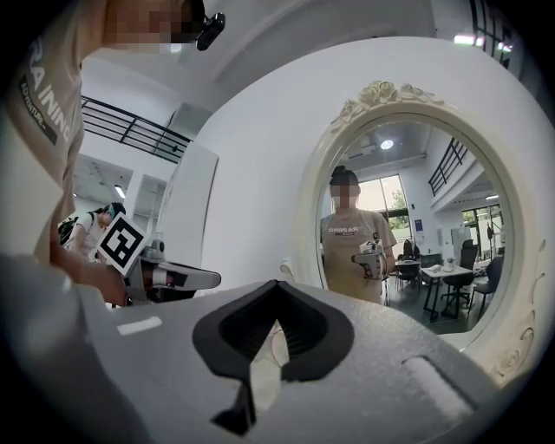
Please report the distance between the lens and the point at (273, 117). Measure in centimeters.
Approximately 55.3 cm
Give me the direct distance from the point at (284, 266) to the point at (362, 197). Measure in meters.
Approximately 0.238 m
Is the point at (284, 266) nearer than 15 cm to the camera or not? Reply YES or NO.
NO
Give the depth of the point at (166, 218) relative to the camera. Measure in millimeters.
Approximately 628 mm
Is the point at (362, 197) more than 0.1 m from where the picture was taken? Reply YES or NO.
YES
